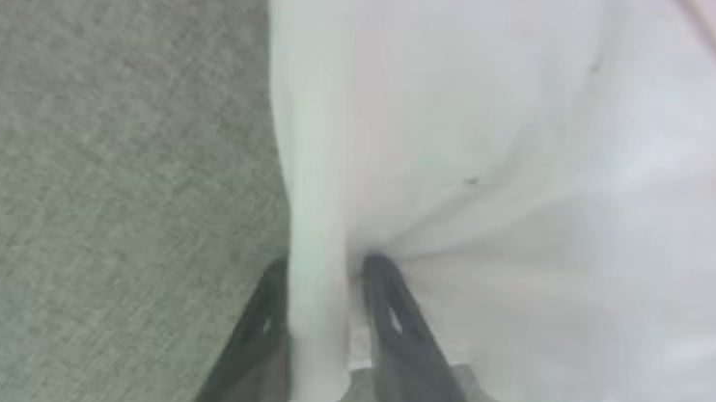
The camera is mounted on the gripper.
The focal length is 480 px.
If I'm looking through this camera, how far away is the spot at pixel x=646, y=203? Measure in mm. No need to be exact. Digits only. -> 92
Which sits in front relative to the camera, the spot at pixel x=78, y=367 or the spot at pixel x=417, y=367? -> spot at pixel x=417, y=367
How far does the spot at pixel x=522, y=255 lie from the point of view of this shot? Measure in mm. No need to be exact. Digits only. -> 95
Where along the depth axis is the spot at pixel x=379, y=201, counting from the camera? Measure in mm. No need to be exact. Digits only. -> 89
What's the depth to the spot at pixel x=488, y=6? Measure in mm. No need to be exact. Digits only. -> 79
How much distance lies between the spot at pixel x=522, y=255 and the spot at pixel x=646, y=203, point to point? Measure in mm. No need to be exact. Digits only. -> 25
